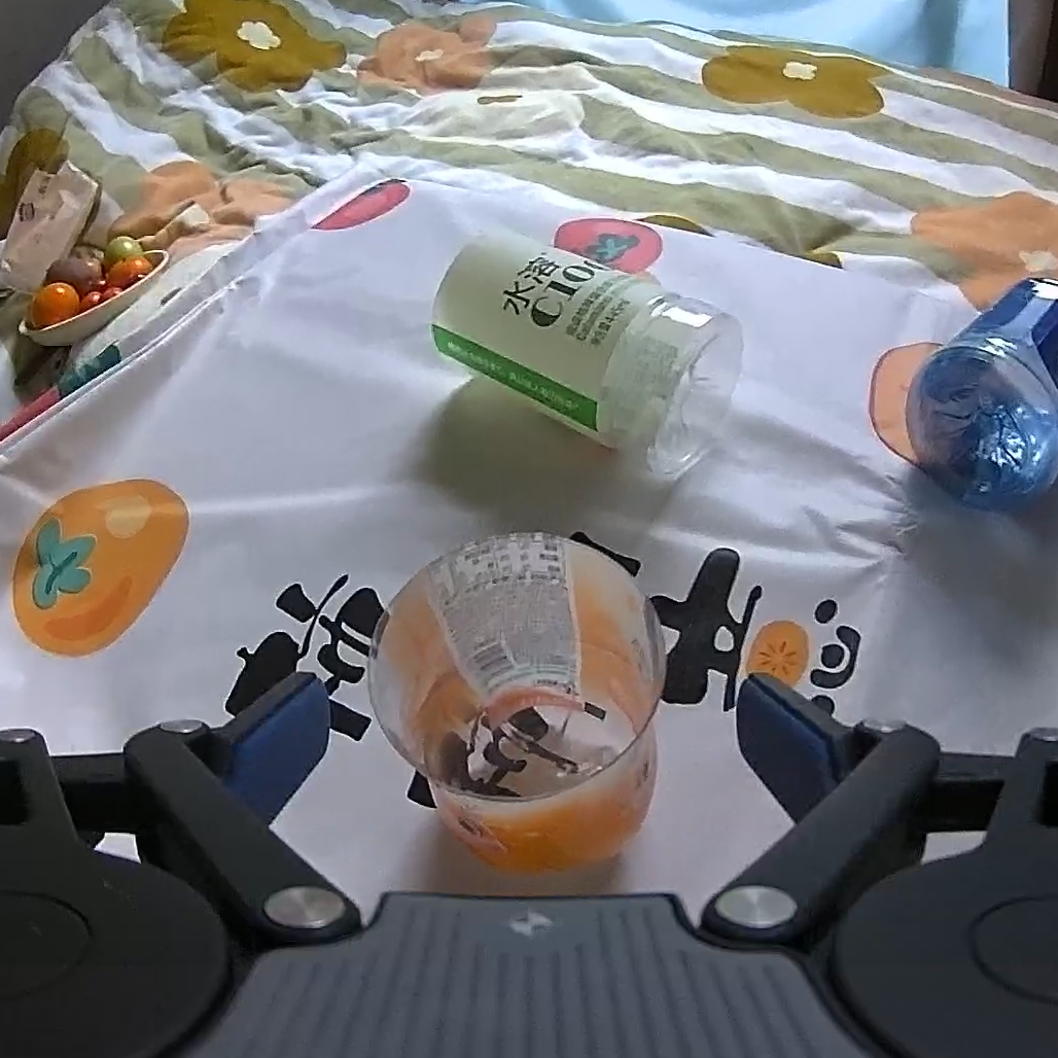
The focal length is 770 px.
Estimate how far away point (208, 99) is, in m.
0.976
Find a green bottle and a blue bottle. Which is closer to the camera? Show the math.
Green bottle: pixel (577, 353), depth: about 25.7 cm
Blue bottle: pixel (1006, 390), depth: about 22.6 cm
Compare the depths: 22.6 < 25.7
Closer: blue bottle
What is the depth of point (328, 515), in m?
0.290
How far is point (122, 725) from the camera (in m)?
0.238
